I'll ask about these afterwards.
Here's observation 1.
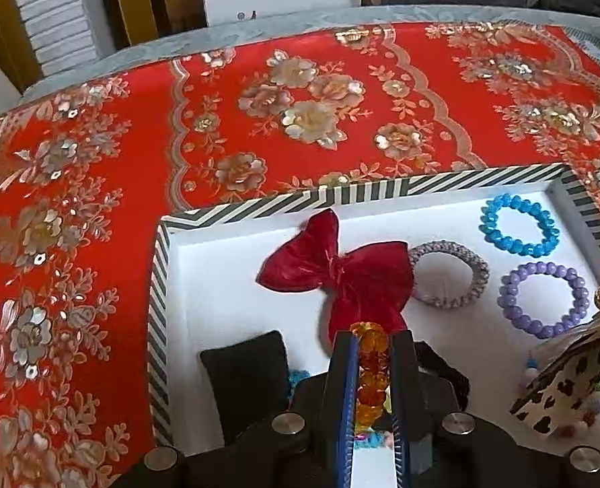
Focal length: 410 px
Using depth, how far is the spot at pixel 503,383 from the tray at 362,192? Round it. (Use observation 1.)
around 16 cm
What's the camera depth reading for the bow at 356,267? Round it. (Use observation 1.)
around 26 cm
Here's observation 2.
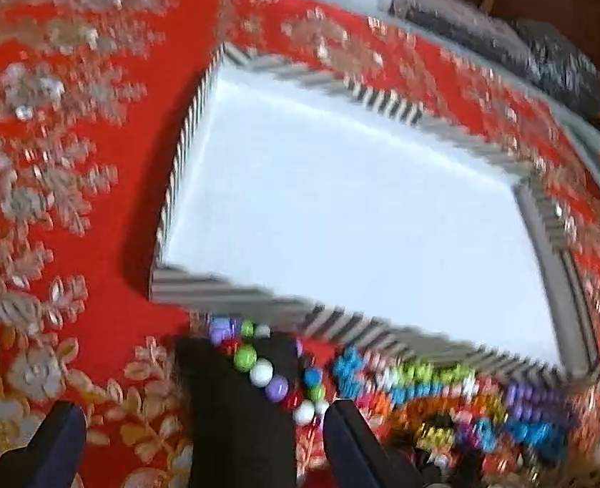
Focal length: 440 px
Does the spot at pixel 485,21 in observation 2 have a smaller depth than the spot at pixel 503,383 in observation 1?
nope
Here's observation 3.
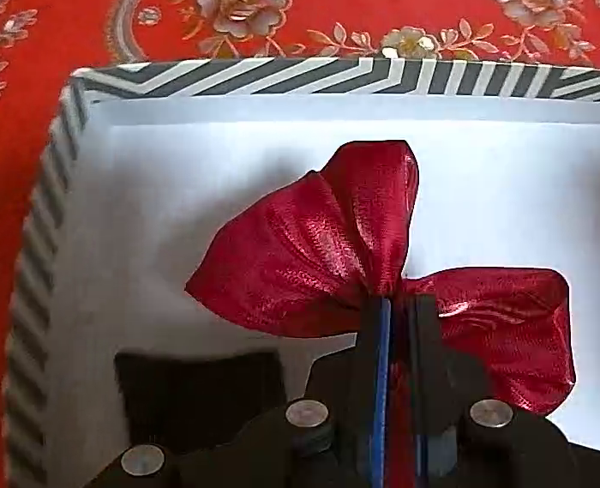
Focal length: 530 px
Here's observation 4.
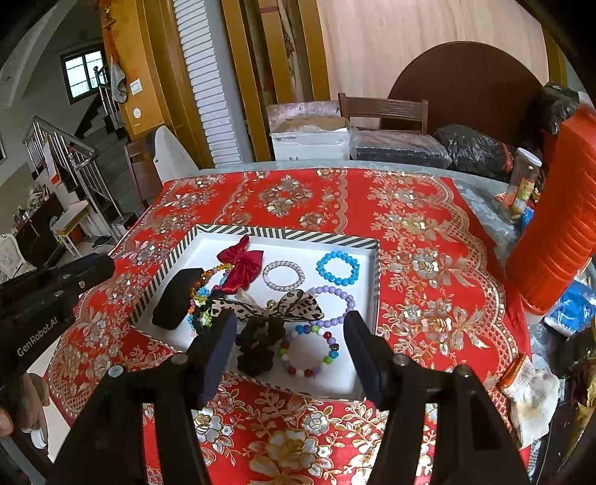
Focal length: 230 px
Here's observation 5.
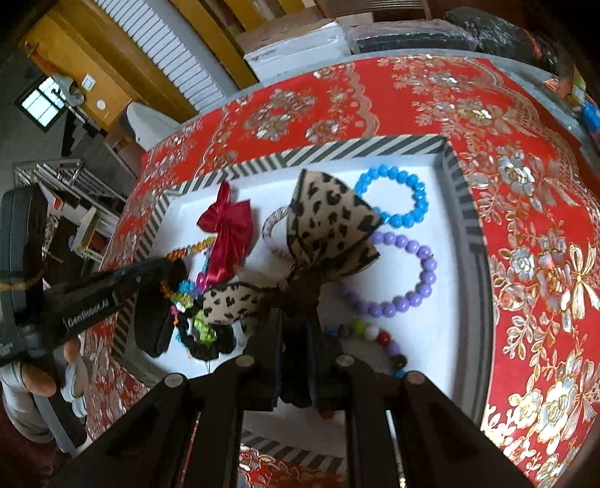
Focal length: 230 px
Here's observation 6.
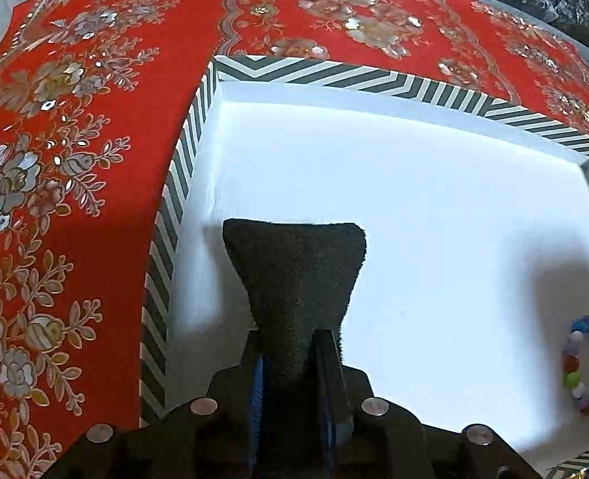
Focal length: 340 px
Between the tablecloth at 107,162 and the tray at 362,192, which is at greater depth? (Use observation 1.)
the tablecloth
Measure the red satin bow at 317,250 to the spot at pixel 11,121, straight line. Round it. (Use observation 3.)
around 17 cm
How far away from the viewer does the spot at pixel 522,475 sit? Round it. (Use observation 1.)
around 6 cm
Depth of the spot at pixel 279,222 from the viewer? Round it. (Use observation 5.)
around 20 cm
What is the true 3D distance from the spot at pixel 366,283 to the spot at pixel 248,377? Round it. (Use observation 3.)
around 5 cm
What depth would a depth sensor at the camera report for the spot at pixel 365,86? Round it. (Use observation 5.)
around 26 cm
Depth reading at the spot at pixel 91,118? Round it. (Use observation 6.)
around 19 cm
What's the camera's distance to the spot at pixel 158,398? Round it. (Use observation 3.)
around 14 cm
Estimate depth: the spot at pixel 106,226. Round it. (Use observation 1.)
around 33 cm
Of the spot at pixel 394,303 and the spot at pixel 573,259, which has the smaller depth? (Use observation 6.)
the spot at pixel 394,303
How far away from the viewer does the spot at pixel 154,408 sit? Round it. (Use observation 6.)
around 10 cm
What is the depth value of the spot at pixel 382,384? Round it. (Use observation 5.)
around 7 cm
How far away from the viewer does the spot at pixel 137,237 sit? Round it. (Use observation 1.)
around 32 cm
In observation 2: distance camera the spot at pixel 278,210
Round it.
around 28 cm
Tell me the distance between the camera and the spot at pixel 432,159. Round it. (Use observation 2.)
around 39 cm
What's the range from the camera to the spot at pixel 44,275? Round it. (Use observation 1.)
around 31 cm
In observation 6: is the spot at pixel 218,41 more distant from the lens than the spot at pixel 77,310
yep
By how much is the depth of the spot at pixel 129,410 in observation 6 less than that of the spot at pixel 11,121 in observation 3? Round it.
9 cm
